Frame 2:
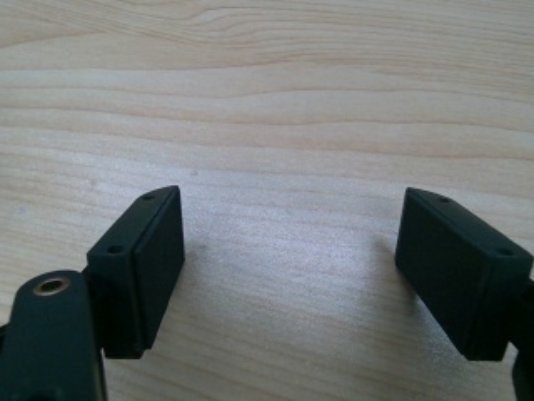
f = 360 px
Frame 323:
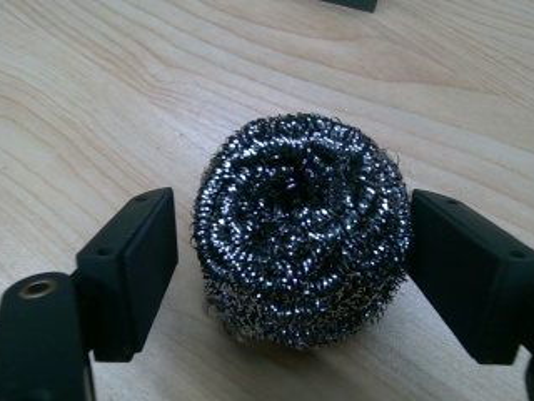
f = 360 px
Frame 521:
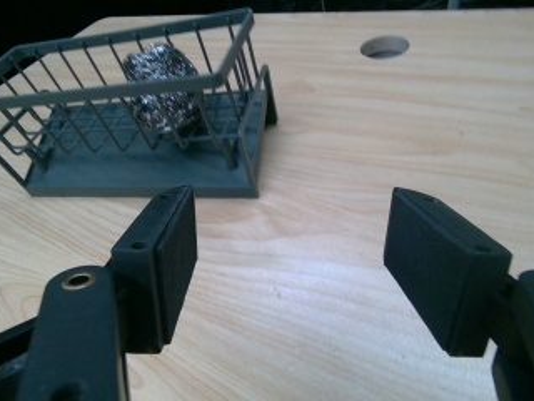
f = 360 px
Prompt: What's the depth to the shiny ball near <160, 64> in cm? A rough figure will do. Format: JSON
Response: {"value_cm": 24}

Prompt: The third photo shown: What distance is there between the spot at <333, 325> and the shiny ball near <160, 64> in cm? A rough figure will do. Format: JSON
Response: {"value_cm": 19}

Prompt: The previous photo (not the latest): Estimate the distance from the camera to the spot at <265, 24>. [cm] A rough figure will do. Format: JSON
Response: {"value_cm": 16}

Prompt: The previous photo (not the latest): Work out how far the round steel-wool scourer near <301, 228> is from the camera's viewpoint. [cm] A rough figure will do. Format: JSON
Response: {"value_cm": 8}

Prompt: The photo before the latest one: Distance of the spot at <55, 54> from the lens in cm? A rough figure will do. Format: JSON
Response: {"value_cm": 15}

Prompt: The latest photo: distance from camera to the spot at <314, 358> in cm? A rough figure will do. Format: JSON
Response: {"value_cm": 19}

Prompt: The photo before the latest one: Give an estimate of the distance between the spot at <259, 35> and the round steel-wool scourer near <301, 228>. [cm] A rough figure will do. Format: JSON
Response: {"value_cm": 11}

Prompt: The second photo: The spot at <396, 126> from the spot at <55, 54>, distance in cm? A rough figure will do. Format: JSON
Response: {"value_cm": 15}

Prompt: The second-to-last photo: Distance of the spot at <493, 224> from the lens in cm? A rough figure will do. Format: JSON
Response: {"value_cm": 8}

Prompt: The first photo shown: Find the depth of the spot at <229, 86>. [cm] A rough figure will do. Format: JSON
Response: {"value_cm": 14}

